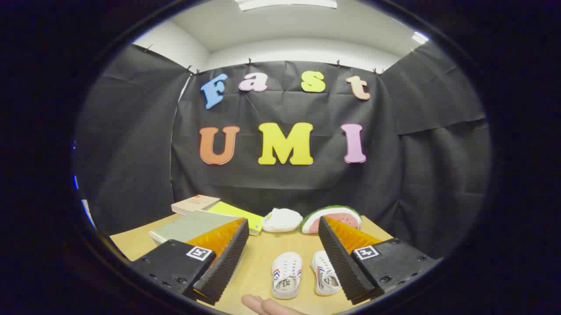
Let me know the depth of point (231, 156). The depth is 74.3 cm.
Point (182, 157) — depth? Estimated at 71.5 cm.
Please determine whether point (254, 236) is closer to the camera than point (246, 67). Yes.
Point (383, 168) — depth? I'd say 74.0 cm.
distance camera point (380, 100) Approximately 73.8 cm.
